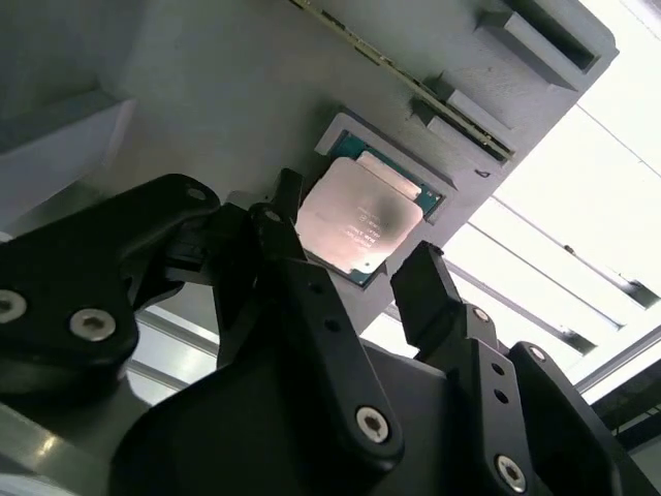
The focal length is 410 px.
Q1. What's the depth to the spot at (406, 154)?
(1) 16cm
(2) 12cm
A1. (1)

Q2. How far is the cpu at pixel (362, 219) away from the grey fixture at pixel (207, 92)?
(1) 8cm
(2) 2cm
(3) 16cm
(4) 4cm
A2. (1)

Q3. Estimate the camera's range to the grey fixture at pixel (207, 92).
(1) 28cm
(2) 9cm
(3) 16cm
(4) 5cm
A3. (3)

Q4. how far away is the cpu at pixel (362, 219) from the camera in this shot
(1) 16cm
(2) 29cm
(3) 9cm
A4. (1)

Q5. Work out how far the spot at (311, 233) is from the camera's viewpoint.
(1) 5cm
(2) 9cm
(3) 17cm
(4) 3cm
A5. (3)

